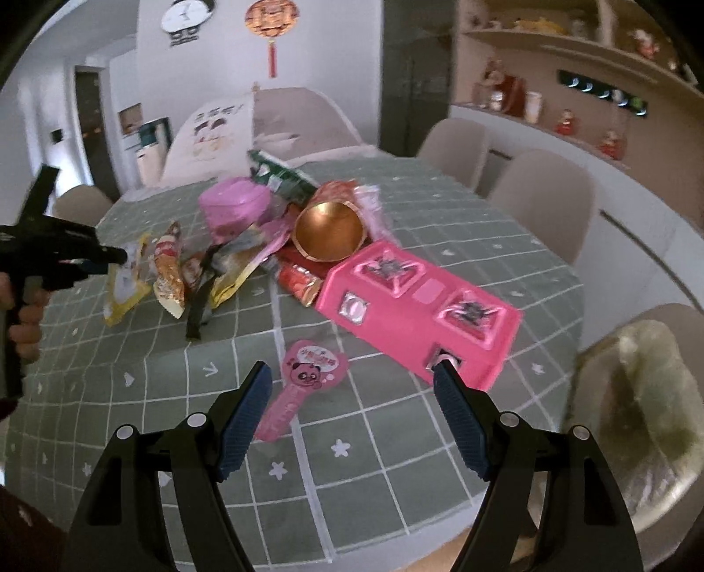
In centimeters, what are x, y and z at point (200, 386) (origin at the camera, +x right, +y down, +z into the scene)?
(-12.9, 7.6, 19.7)

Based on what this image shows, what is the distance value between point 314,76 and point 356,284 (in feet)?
6.583

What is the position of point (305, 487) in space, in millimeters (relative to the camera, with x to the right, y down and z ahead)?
(-31, 127, 146)

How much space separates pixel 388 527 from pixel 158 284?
11.65 inches

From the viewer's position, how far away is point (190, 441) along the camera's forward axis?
0.202ft

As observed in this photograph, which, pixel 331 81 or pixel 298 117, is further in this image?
pixel 331 81

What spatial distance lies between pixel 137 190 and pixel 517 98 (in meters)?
1.721

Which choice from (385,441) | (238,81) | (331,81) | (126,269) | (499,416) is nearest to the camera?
(499,416)

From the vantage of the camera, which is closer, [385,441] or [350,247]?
[385,441]

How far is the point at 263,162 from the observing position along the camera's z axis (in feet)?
0.892

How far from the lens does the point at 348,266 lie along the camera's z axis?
257 mm

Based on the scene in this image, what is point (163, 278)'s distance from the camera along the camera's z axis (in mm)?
231

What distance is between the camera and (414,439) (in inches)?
6.88

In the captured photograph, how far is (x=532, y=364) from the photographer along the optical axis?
0.216 metres

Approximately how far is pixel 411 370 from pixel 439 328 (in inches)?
1.71

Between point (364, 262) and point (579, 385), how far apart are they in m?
0.256

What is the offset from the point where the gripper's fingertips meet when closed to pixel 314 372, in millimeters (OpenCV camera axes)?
(-30, 20, 69)

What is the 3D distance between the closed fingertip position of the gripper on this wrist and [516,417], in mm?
79

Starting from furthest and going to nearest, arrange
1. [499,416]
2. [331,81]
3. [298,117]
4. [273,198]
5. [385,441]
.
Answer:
[331,81] → [298,117] → [273,198] → [385,441] → [499,416]

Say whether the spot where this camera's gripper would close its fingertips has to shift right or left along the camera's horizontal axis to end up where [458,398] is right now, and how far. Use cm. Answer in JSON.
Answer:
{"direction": "right", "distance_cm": 3.7}

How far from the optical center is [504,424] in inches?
2.71

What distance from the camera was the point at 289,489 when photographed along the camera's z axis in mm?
145

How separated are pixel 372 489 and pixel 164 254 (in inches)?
11.55

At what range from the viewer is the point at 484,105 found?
105.1 centimetres

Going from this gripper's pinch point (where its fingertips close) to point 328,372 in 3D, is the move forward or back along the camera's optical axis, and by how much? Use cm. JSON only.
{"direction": "forward", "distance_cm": 6.9}

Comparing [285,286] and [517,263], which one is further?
[517,263]

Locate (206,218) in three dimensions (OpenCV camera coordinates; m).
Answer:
(-0.182, -0.097, 0.293)
